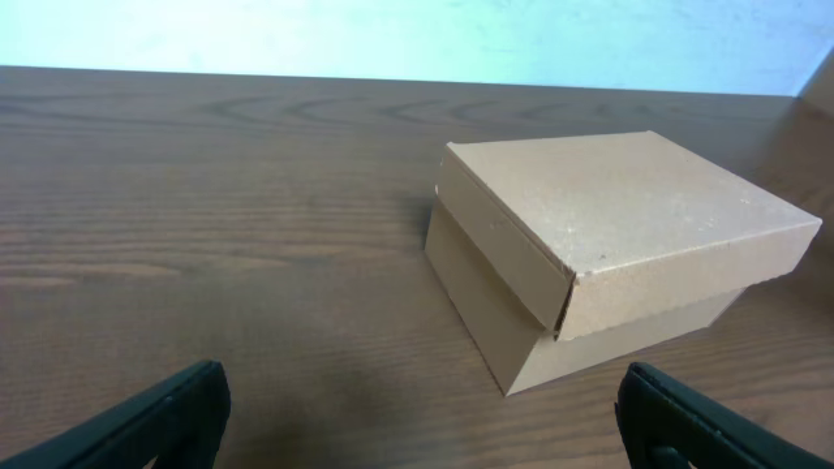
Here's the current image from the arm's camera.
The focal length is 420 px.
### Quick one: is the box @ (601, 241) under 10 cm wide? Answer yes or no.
no

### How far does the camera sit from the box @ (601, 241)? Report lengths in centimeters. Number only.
20.6

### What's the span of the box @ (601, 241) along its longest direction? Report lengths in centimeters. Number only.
21.7

